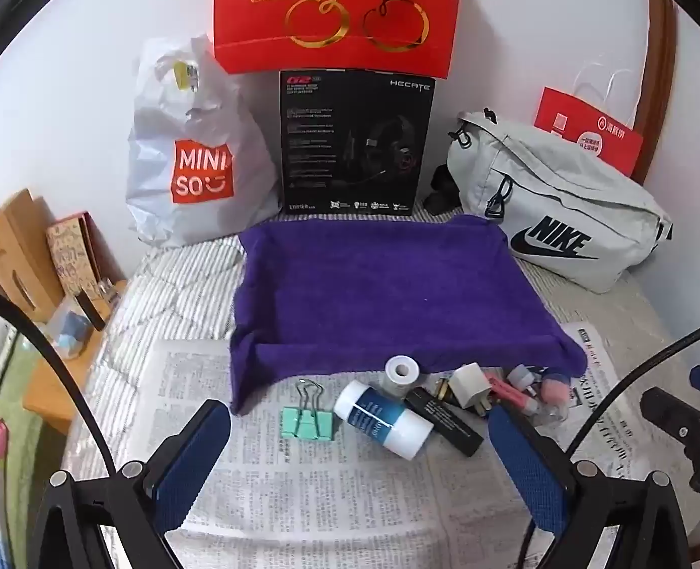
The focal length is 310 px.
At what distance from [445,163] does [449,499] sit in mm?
533

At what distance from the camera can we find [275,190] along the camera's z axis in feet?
1.517

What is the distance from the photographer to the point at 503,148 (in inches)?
14.29

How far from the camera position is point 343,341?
11.89 inches

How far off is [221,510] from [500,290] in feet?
1.285

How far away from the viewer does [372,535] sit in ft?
0.554

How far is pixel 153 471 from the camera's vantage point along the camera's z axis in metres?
0.058

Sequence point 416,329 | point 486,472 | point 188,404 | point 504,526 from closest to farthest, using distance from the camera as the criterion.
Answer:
point 504,526 → point 486,472 → point 188,404 → point 416,329

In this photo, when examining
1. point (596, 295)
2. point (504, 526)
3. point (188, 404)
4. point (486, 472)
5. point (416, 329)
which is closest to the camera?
point (504, 526)

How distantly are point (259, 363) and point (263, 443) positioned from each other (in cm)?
6.9

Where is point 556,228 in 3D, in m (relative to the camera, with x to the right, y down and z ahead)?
(0.291, -0.087, 0.364)

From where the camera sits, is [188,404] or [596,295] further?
[596,295]

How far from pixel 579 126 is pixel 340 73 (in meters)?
0.400

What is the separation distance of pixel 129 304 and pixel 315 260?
0.261 m

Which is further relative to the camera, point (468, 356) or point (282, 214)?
point (282, 214)

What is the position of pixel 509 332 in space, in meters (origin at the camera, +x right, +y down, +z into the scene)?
(0.181, 0.052, 0.317)

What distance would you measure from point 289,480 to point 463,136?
0.513m

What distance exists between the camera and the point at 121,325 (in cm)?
30.9

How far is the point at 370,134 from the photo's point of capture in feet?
1.323

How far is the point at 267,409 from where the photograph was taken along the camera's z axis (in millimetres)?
249

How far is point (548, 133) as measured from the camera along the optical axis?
1.176 ft

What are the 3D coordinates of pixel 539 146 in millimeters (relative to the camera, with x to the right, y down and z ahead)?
(265, -205, 350)
